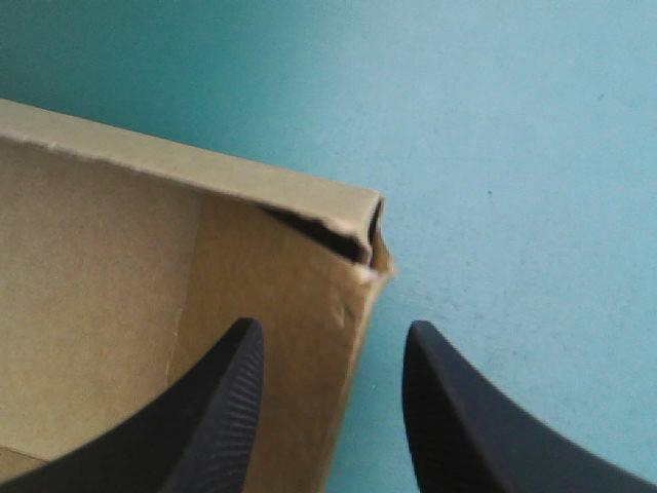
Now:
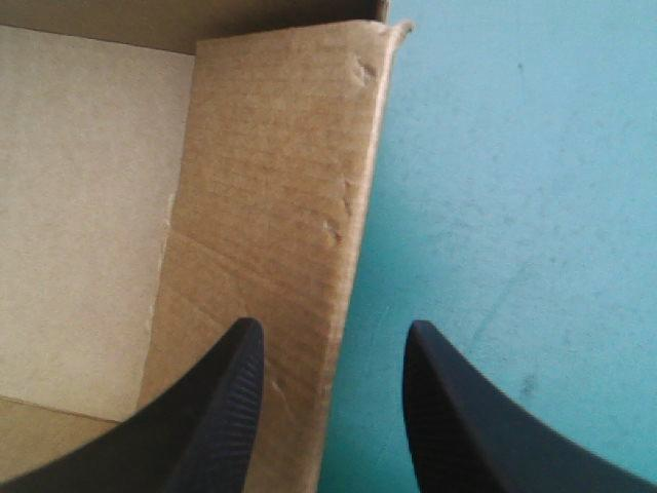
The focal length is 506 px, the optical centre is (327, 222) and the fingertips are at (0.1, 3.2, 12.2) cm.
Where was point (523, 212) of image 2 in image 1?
[490, 310]
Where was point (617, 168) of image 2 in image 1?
[567, 280]
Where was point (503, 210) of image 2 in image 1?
[474, 307]
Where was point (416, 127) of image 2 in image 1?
[405, 233]
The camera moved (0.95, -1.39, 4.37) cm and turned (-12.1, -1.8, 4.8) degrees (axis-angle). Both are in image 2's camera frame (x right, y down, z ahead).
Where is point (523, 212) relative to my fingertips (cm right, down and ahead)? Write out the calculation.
Match in image 1: (490, 310)
Lens distortion: small
With the camera's turn undone = (490, 310) rotated by (12.1, 1.8, -4.8) degrees = (508, 188)
Disparity in y = 188 − 212 = -24 px
Pixels from centre = 188 − 222 = -34 px
Depth = (focal length × move down − pixels from centre × move ahead) ÷ disparity = (506 × (-1.39) − (-34) × 4.37) ÷ (-24) = (-703.34 − (-148.58)) ÷ (-24) = -554.76 ÷ (-24) = 23.1 cm
Right of the camera = (x − centre x) × depth ÷ focal length = (523 − 327) × 23.1 ÷ 506 = 8.9 cm
Down from the camera = (y − centre y) × depth ÷ focal length = (212 − 222) × 23.1 ÷ 506 = -0.5 cm
From the fingertips = (right, down, depth) − fingertips = (8.9, -0.5, 23.1) − (0.1, 3.2, 12.2) = (8.8, -3.7, 10.9) cm
Between the fingers? no
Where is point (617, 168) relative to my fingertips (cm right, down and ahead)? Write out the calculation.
Match in image 1: (567, 280)
Lens distortion: small
With the camera's turn undone = (567, 280) rotated by (12.1, 1.8, -4.8) degrees = (587, 152)
Disparity in x = 587 − 617 = -30 px
Pixels from centre = 587 − 327 = 260 px
Depth = (focal length × move right − pixels from centre × move ahead) ÷ disparity = (506 × 0.95 − 260 × 4.37) ÷ (-30) = (480.7 − 1136.2) ÷ (-30) = -655.5 ÷ (-30) = 21.9 cm
Right of the camera = (x − centre x) × depth ÷ focal length = (617 − 327) × 21.9 ÷ 506 = 12.6 cm
Down from the camera = (y − centre y) × depth ÷ focal length = (168 − 222) × 21.9 ÷ 506 = -2.3 cm
From the fingertips = (right, down, depth) − fingertips = (12.6, -2.3, 21.9) − (0.1, 3.2, 12.2) = (12.5, -5.5, 9.7) cm
Between the fingers? no
